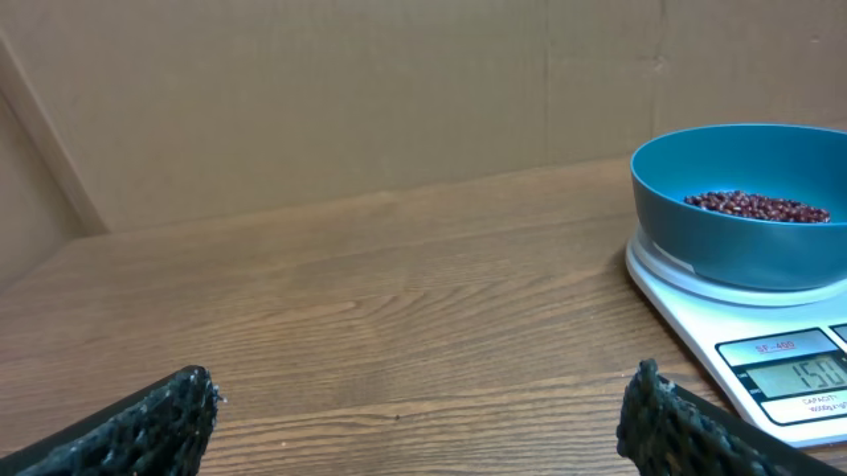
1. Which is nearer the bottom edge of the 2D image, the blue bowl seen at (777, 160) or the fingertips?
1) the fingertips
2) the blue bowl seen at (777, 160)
1
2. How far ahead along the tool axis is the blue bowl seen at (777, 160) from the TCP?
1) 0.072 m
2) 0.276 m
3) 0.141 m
2
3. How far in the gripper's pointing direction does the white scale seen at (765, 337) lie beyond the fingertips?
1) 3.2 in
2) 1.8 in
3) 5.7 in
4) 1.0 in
3
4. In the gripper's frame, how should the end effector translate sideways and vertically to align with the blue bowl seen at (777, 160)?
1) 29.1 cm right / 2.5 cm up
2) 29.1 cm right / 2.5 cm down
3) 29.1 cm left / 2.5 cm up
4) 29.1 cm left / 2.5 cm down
2
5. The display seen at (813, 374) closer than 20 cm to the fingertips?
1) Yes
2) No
2
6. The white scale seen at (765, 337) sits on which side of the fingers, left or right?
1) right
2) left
1
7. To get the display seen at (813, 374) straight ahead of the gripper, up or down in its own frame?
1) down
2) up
1
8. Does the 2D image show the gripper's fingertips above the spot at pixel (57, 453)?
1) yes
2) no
1
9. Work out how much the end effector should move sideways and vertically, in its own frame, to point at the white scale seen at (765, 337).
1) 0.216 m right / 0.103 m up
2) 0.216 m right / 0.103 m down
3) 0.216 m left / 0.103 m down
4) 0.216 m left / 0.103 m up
2
